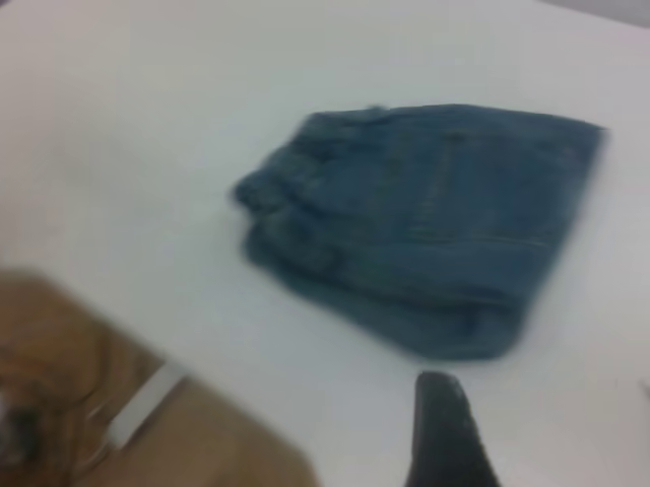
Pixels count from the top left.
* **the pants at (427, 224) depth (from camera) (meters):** 0.51
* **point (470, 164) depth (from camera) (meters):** 0.54
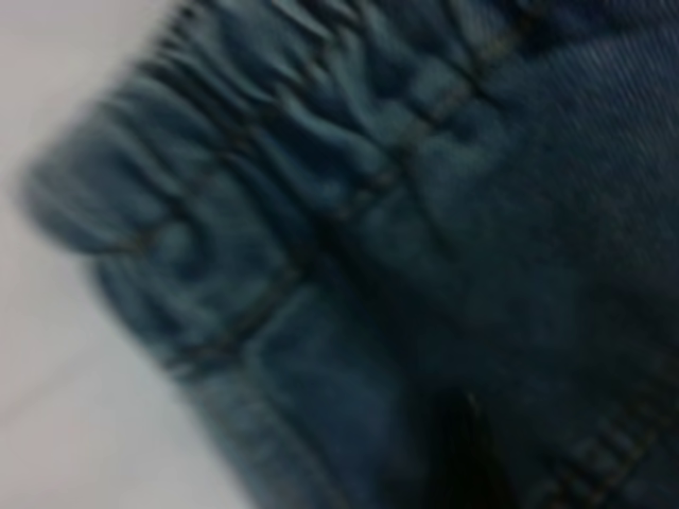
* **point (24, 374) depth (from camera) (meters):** 0.18
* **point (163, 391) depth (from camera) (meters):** 0.18
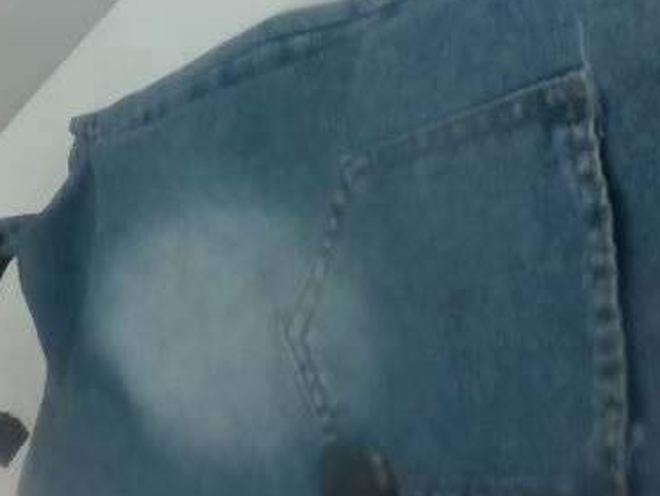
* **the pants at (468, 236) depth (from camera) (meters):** 0.32
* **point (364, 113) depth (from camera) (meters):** 0.35
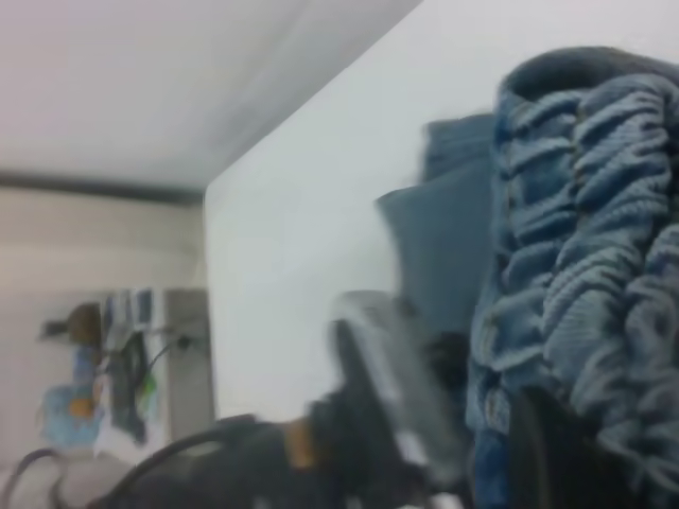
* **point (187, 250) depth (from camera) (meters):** 1.02
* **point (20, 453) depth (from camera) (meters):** 2.65
